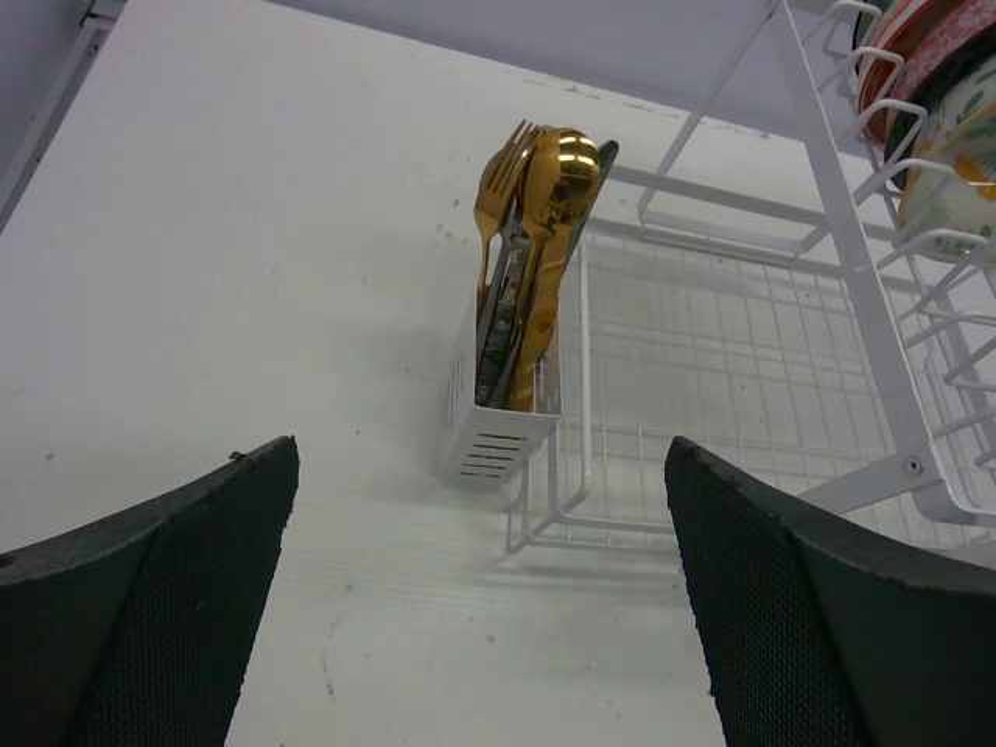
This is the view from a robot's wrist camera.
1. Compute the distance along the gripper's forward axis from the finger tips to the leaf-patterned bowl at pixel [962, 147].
0.157 m
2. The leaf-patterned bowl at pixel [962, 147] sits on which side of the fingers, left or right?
right
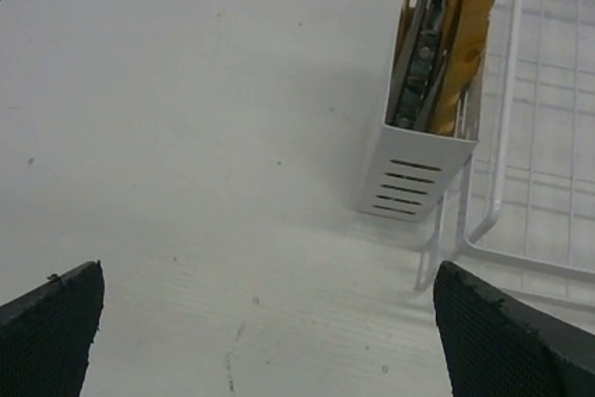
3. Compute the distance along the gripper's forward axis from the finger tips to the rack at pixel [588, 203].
0.180 m
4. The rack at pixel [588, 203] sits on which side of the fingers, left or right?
right
